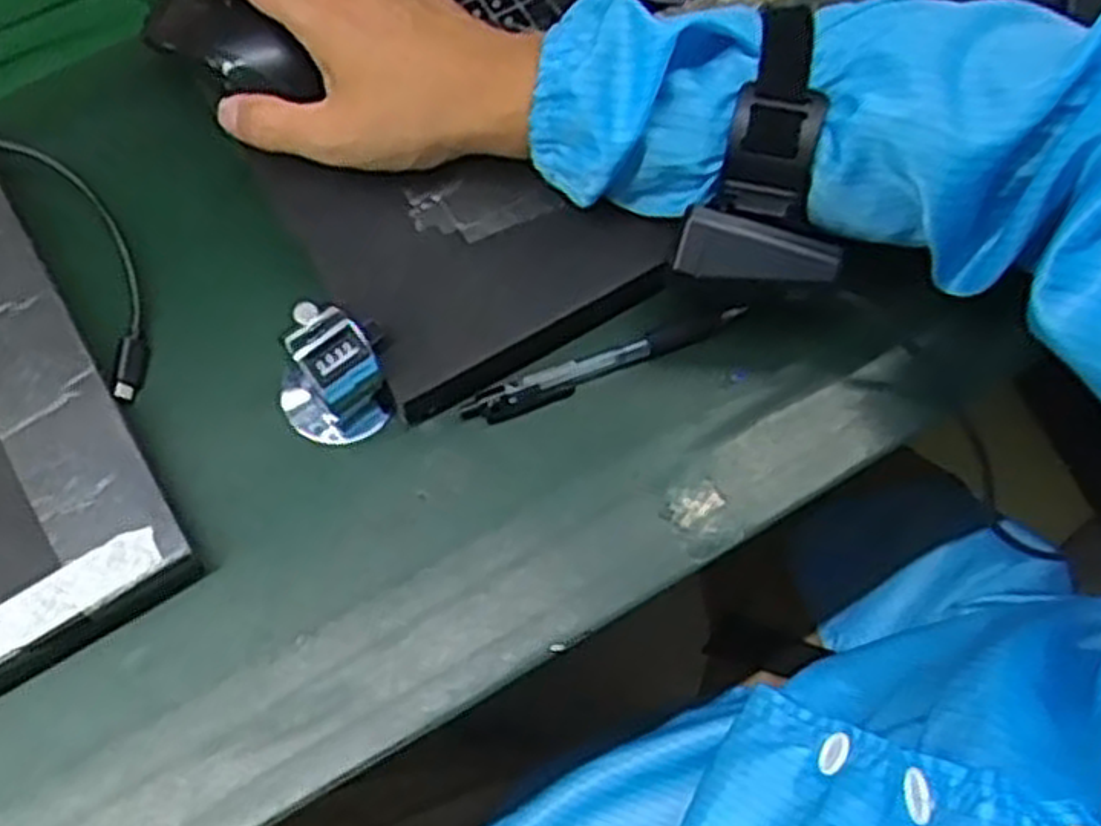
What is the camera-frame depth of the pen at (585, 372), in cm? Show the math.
Edges: (459, 414), (745, 313)
True size across the line of sight ≈ 13.9 cm
Size in pixels = √((745 − 459)² + (414 − 313)²) = 303 px
Focal length ≈ 1060 px
Distance from the camera = focal length × true size ÷ size in pixels = 1060 × 13.9 ÷ 303 = 48.6 cm
